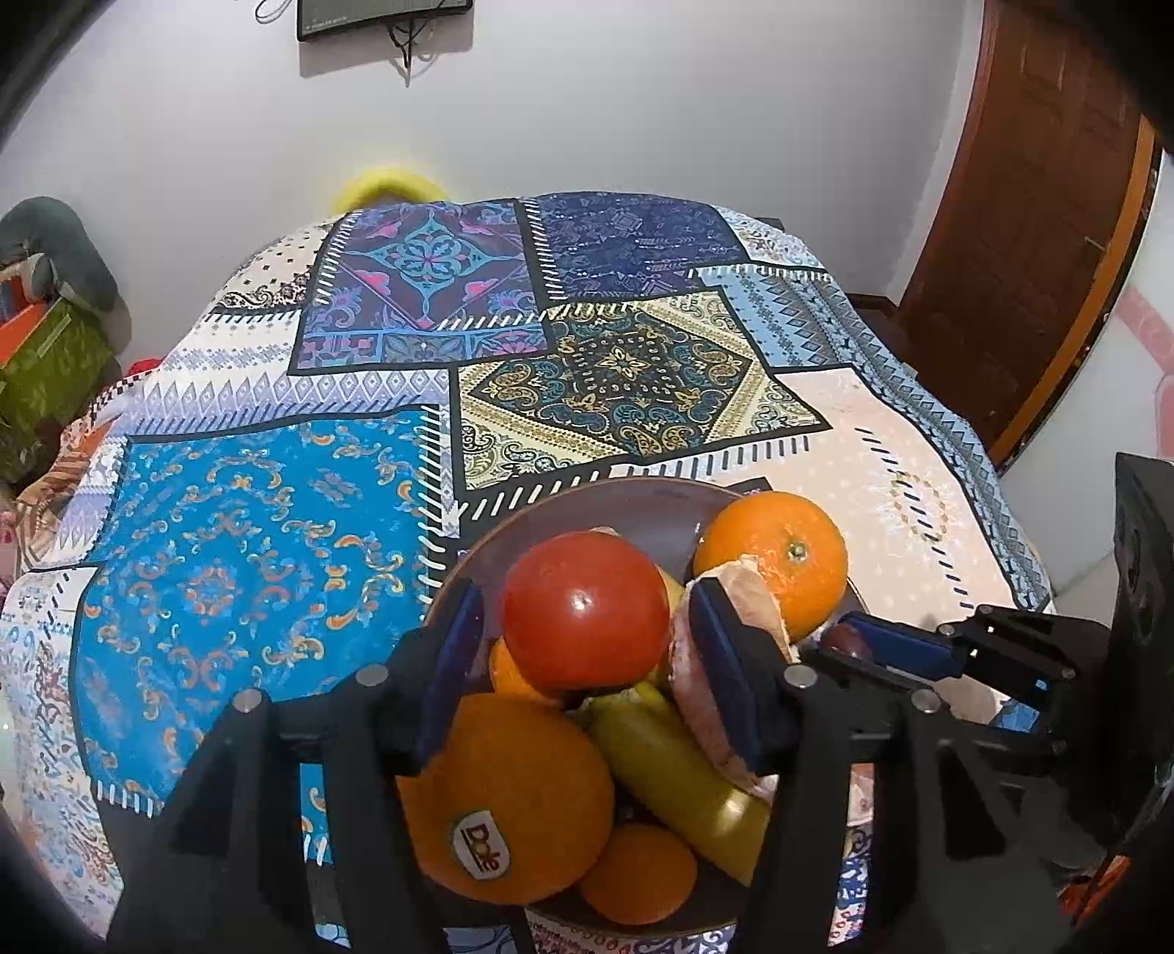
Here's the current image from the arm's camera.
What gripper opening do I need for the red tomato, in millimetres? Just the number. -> 47
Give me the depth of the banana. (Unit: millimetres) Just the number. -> 112
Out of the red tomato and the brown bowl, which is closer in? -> red tomato
